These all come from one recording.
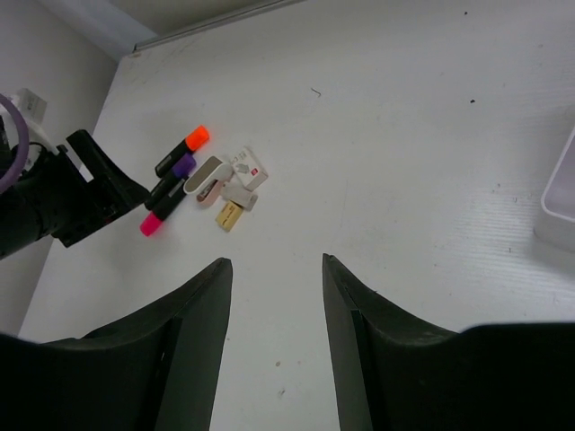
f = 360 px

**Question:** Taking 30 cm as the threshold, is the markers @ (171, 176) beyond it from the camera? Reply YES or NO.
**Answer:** YES

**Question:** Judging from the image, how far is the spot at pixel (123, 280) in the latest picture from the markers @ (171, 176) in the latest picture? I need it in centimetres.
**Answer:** 17.0 cm

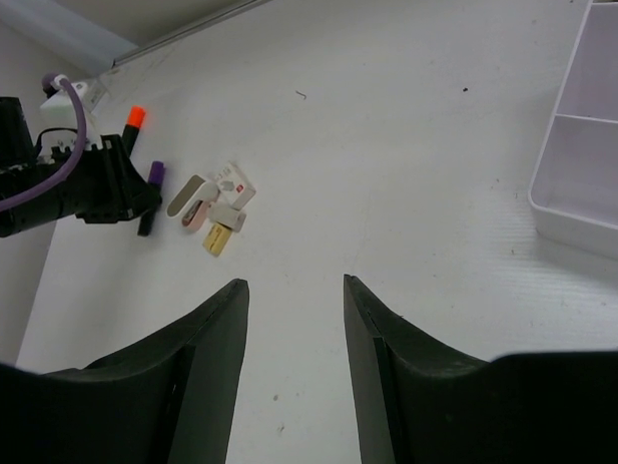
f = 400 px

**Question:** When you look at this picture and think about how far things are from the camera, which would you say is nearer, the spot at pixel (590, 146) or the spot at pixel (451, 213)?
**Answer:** the spot at pixel (590, 146)

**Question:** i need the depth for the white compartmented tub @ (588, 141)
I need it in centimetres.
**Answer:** 22.1 cm

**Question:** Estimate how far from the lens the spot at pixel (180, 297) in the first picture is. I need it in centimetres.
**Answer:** 9.8 cm

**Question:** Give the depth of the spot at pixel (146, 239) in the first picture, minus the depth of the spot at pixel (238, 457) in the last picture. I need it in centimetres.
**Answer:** 15.4 cm

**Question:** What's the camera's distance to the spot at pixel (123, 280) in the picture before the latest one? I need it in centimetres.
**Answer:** 52.3 cm

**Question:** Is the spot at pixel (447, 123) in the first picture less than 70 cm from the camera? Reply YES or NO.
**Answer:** YES

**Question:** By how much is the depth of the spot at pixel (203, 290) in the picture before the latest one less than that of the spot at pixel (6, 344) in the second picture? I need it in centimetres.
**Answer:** 56.5 cm

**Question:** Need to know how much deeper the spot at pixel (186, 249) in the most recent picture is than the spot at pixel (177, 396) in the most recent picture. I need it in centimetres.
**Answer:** 42.2 cm

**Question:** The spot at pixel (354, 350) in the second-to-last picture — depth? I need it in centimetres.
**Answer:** 8.0 cm

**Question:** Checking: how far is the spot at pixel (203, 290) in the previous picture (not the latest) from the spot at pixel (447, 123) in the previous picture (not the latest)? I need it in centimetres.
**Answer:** 33.0 cm

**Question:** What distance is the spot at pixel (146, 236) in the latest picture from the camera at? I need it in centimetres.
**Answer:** 53.3 cm

